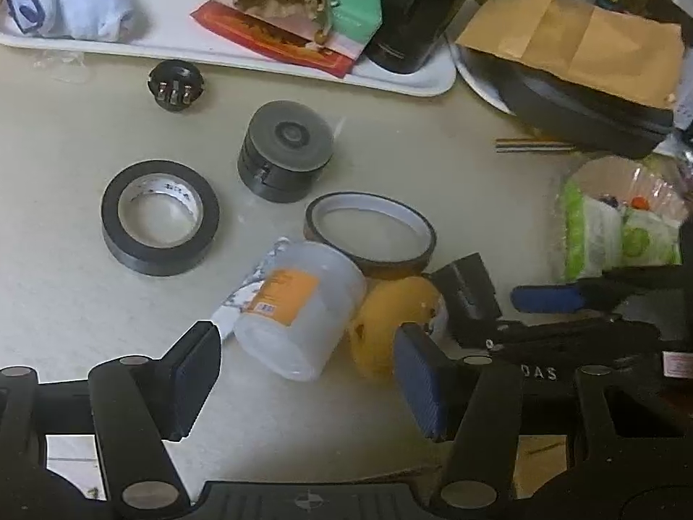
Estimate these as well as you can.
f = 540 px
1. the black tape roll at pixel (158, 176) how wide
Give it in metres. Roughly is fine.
roughly 0.07 m
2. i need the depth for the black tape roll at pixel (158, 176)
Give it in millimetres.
I'd estimate 328 mm.
